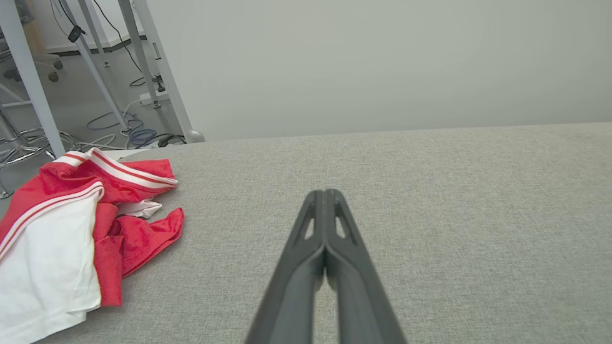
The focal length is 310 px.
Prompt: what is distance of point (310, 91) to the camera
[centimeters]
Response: It's roughly 66.9 cm from the lens.

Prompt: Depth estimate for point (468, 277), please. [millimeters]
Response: Point (468, 277) sits about 237 mm away.

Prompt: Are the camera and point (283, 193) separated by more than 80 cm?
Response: No

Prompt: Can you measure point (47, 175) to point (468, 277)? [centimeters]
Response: Best guess: 40.3 cm.

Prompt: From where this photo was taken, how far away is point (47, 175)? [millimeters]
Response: Depth: 302 mm.

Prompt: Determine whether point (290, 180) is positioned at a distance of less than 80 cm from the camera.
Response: Yes

